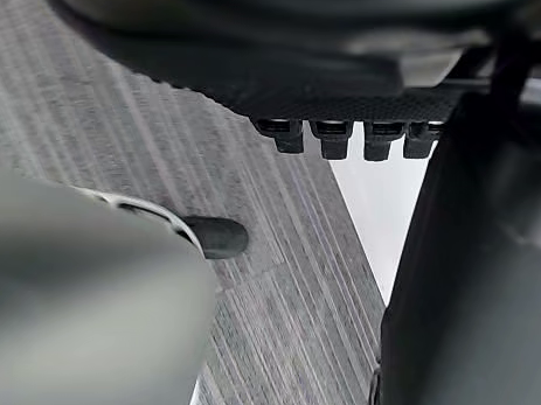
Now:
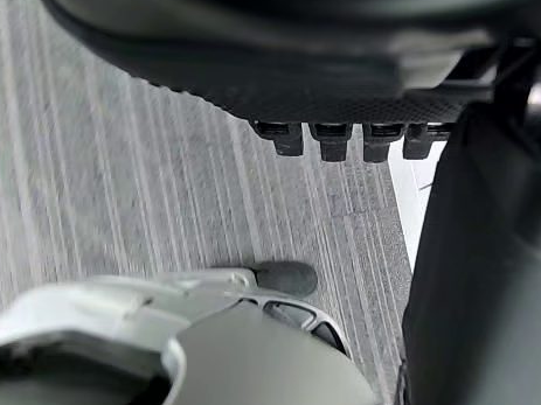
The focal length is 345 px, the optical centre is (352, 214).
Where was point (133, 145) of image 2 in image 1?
[7, 116]
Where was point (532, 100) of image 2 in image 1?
moved
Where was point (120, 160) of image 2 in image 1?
out of view
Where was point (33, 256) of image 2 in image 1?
out of view
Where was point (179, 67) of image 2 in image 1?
on the gripper
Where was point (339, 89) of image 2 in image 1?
on the gripper
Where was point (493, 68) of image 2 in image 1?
on the gripper
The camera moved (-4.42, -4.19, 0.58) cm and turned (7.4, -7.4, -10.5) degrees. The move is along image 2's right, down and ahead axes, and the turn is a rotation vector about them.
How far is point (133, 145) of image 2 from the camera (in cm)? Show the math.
In image 1: (7, 116)
Lens distortion: too large to triangulate
Depth by eye ≈ 54.1 cm
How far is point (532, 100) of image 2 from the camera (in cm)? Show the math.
In image 1: it moved, so can't triangulate
Depth by eye ≈ 5.0 cm
